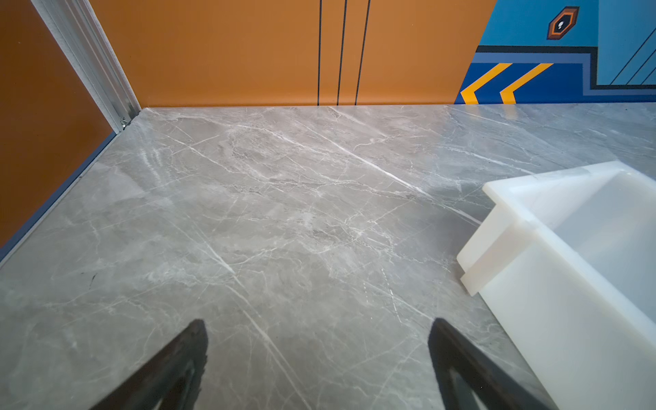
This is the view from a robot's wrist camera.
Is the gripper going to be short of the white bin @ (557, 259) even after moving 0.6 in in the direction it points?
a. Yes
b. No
a
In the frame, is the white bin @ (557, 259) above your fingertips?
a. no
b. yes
b
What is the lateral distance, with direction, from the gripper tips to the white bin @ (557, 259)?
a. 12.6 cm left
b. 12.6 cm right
b
